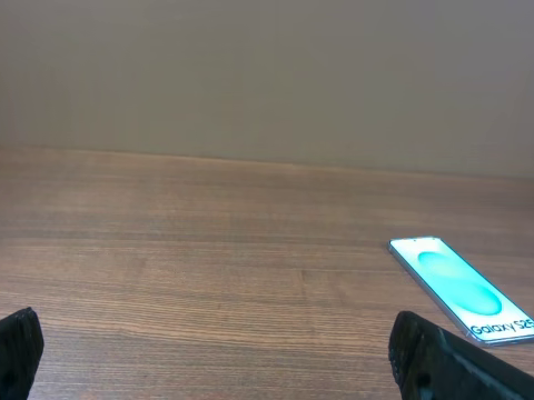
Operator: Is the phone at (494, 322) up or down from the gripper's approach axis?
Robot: Down
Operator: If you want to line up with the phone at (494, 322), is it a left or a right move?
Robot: Right
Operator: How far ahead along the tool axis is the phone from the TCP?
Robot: 0.169 m
